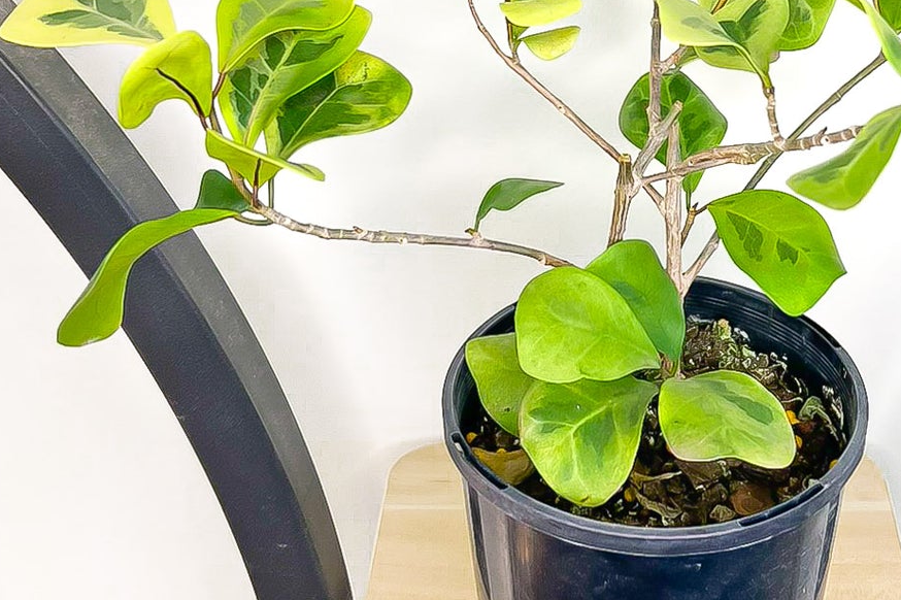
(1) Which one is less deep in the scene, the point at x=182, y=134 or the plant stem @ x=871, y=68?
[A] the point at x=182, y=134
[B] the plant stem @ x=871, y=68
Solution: B
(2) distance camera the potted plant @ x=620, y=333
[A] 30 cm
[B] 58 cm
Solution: B
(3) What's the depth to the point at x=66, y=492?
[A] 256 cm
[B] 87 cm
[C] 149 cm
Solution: B
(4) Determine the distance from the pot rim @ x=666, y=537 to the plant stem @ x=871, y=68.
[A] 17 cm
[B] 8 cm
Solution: A
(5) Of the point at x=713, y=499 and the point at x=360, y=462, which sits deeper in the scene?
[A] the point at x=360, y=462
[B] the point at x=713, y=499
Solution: A
